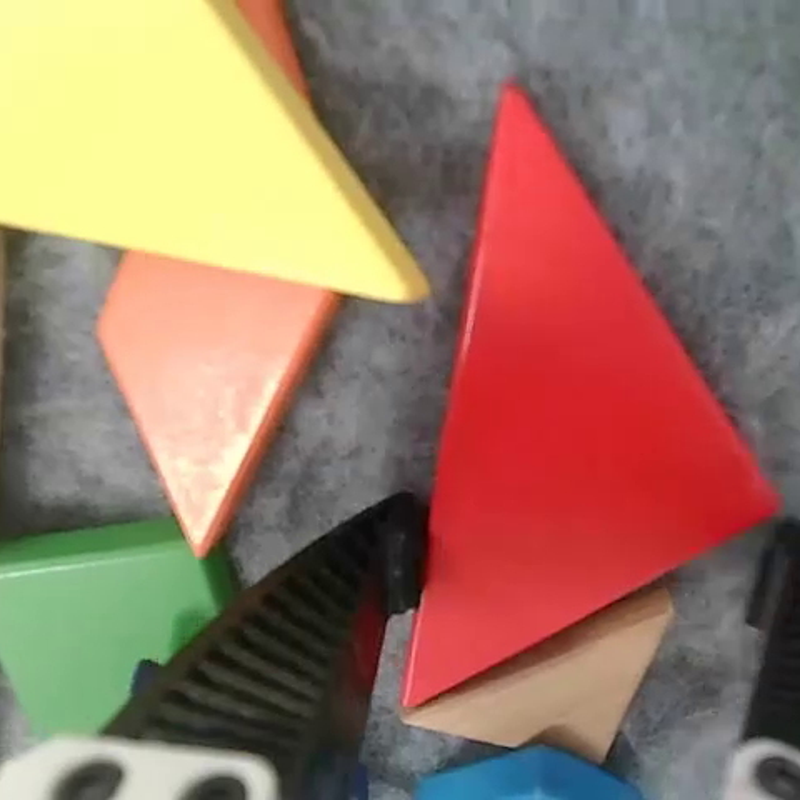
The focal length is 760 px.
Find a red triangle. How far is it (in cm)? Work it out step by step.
Position in the image: (582, 417)
Edge pixels: (451, 395), (747, 445)
Apparent span = √((747 - 451)² + (445 - 395)²) = 300 px
Actual span ≈ 4.1 cm
Distance = focal length × actual span / apparent span = 760 × 4.1 / 300 = 10.4 cm
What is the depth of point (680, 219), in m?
0.099
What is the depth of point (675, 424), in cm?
10.2
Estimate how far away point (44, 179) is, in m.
0.083
